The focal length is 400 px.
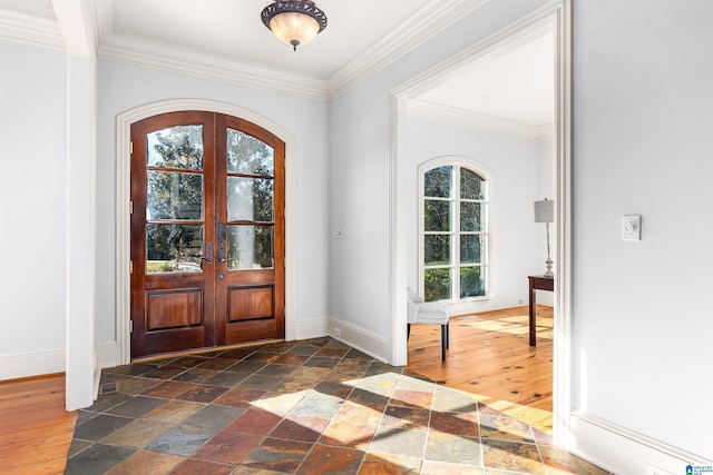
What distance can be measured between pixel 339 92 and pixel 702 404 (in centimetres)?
429

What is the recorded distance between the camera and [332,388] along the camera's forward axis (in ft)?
10.7

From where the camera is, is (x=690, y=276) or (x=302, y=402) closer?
(x=690, y=276)

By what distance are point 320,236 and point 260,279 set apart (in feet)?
2.99

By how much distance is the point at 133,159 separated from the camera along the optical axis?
3961mm

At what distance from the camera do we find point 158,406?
2930 mm

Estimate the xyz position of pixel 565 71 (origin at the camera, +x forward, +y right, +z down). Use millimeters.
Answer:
(2322, 1224, -973)

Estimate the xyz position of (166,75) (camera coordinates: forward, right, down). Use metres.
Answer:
(4.12, -1.97, -1.69)

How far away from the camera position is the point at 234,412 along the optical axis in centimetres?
285

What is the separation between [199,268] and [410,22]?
126 inches

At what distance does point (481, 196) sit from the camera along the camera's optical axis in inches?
262

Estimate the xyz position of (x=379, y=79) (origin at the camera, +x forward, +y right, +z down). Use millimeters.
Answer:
(4098, 236, -1636)

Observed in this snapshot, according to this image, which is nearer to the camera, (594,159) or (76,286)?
(594,159)

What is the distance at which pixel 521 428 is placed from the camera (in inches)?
103

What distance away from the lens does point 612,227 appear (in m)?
2.13

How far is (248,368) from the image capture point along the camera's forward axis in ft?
12.4

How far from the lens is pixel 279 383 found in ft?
11.2

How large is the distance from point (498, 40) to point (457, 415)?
265 cm

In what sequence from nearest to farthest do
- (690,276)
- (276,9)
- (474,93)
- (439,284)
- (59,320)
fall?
(690,276) < (276,9) < (59,320) < (474,93) < (439,284)

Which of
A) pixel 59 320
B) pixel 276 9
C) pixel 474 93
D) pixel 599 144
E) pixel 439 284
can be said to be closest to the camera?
pixel 599 144

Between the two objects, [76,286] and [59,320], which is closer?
[76,286]

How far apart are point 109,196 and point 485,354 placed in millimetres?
4132

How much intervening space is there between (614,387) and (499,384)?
1377mm
